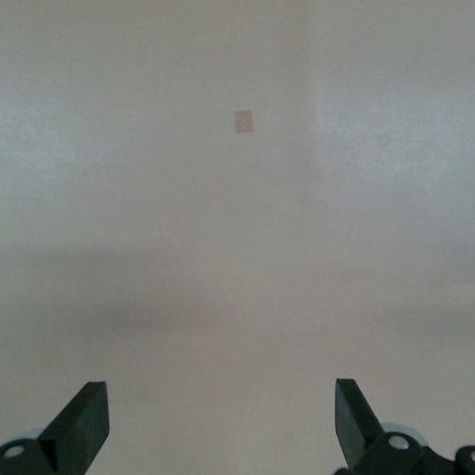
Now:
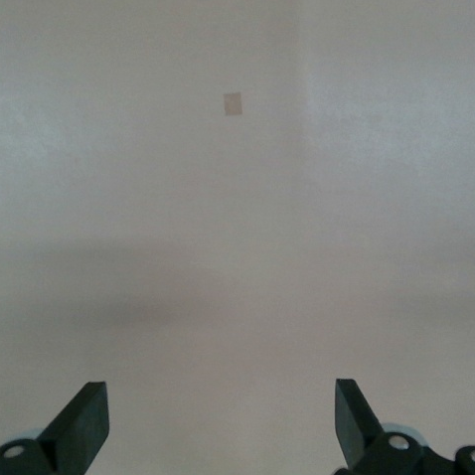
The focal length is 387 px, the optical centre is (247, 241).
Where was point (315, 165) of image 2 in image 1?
[324, 184]
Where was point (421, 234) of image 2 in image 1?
[429, 254]
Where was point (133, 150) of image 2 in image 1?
[143, 165]
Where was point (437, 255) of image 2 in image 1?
[445, 276]
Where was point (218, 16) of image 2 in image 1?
[231, 35]
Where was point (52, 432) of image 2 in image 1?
on the gripper
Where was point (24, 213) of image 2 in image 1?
[31, 225]
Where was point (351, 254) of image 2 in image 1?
[358, 274]
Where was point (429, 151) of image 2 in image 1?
[438, 172]
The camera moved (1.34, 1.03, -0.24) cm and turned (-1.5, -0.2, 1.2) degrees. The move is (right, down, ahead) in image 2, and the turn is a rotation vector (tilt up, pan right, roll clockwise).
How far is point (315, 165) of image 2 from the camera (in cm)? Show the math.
Same point in image 1: (324, 184)
Lens distortion: small
Without the rotation = (324, 184) rotated by (1.5, 0.2, -1.2) degrees = (324, 172)
Parallax in x = 324 - 315 = 9 px, too small to triangulate
Estimated depth: about 54.5 cm
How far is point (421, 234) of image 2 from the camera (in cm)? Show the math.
Same point in image 1: (429, 254)
Lens distortion: small
Without the rotation = (429, 254) rotated by (1.5, 0.2, -1.2) degrees = (431, 240)
Parallax in x = 431 - 421 = 10 px
Pixels from centre = 431 - 247 = 184 px
Depth = (focal length * move right - pixels from centre * move ahead) / parallax = (387 * 1.34 - 184 * (-0.24)) / 10 = (518.58 - (-44.16)) / 10 = 562.74 / 10 = 56.3 cm
